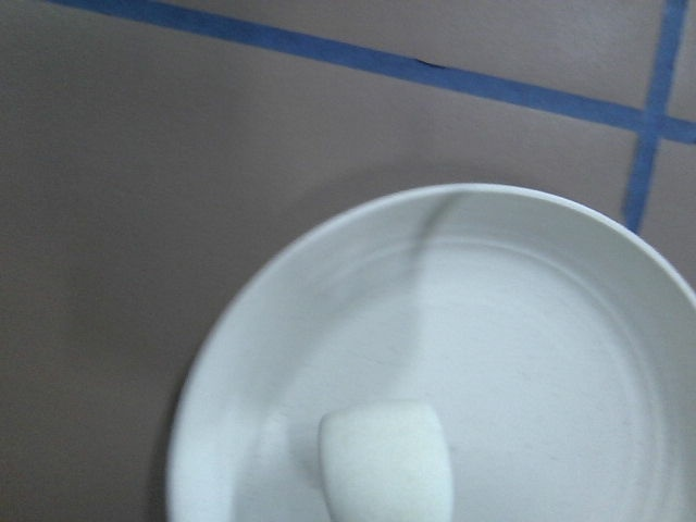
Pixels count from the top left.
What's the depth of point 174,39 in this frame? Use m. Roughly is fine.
The camera is 0.21 m from point 174,39.

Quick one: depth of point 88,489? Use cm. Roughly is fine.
20 cm.

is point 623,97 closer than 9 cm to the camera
nope

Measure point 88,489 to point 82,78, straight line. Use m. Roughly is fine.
0.16 m or so.

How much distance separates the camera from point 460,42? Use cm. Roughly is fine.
21 cm, roughly.

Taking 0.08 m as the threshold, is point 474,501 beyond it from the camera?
yep

